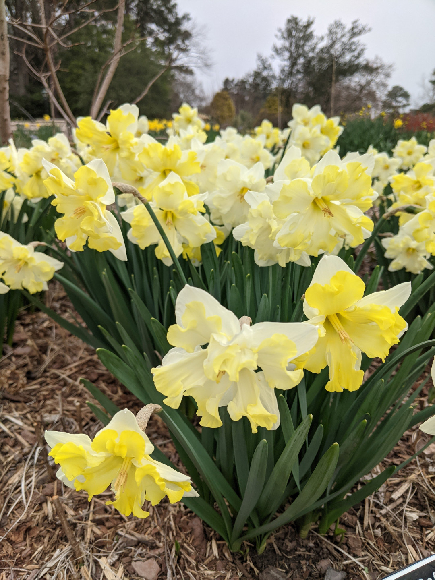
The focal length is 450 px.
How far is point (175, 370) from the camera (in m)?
0.247
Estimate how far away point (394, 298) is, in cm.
27.1
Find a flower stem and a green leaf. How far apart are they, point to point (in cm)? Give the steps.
Flower stem: at (157, 224), depth ≈ 37.4 cm
Green leaf: at (303, 496), depth ≈ 30.9 cm
Difference across the image ≈ 22.5 cm
Depth difference = 37.4 - 30.9 = 6.5 cm
Straight-line distance = √(difference across the image² + depth difference²) = √(22.5² + 6.5²) = 23.4 cm
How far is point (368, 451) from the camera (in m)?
0.347
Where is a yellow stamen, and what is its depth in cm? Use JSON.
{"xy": [122, 475], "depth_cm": 24.3}
